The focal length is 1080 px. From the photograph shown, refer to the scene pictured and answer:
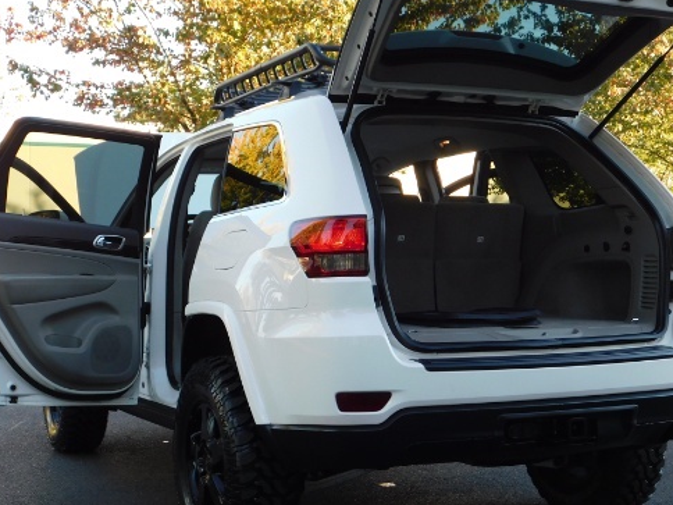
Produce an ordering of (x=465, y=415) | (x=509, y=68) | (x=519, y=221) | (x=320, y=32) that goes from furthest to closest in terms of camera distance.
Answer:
1. (x=320, y=32)
2. (x=519, y=221)
3. (x=509, y=68)
4. (x=465, y=415)

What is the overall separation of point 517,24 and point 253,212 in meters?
1.31

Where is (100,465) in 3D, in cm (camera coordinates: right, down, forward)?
(-140, 126, 641)

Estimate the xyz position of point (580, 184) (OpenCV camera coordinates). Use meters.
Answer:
(1.13, -0.32, 4.97)

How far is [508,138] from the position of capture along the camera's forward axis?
5.13m

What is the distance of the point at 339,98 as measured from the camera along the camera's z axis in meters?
4.27

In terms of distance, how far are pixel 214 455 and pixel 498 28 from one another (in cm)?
202

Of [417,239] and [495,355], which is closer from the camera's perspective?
[495,355]

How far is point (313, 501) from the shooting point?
5.46 metres

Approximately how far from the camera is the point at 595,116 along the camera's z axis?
19.9m

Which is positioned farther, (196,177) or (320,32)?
(320,32)

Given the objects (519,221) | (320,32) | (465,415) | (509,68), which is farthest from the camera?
(320,32)

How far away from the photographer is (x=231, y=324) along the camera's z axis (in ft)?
13.3

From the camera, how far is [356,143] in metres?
4.06

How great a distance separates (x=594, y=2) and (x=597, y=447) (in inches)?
63.5

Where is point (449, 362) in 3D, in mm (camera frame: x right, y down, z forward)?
(396, 383, 3754)

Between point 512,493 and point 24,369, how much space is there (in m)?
2.52

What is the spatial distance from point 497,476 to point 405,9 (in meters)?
3.03

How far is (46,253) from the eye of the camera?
198 inches

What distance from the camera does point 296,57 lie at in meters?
4.52

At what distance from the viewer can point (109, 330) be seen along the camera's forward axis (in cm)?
510

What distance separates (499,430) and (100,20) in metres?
15.7
